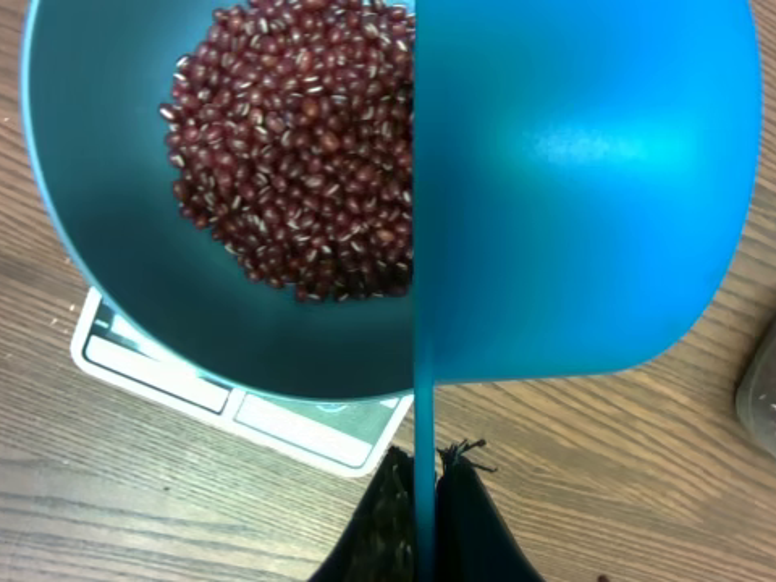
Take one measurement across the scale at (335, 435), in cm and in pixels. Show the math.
True size ≈ 15.2 cm
Opposite edges: (75, 335), (391, 440)
Apparent size = √((391 - 75)² + (440 - 335)²) = 333 px
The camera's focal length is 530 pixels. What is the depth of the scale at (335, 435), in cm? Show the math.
Depth = focal length × true size / apparent size = 530 × 15.2 / 333 = 24.2 cm
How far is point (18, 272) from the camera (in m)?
0.239
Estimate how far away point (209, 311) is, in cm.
17.7
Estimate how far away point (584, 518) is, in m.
0.302
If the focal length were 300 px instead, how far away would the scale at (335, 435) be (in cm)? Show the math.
Depth = focal length × true size / apparent size = 300 × 15.2 / 333 = 13.7 cm
